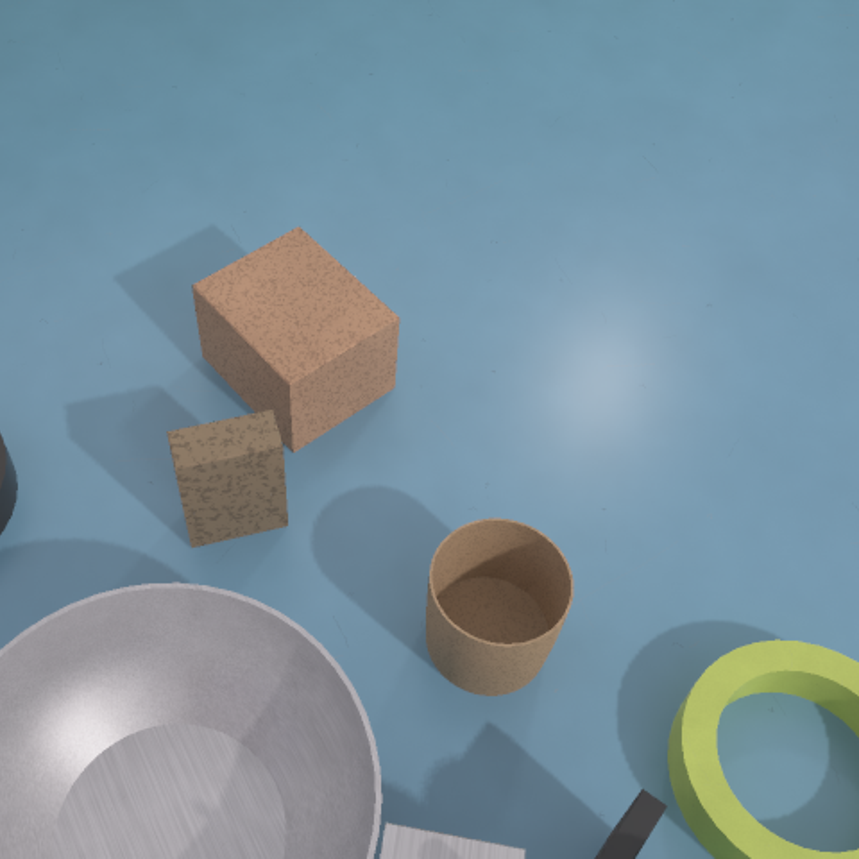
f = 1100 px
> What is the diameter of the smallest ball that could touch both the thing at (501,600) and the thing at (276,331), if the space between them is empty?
Roughly 108 mm
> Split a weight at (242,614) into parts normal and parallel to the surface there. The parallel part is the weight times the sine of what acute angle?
Roughly 83 deg
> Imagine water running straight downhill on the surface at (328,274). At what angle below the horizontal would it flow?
Roughly 0 deg
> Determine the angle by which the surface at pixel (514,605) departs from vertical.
Roughly 90 deg
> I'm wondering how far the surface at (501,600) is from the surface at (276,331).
Roughly 169 mm
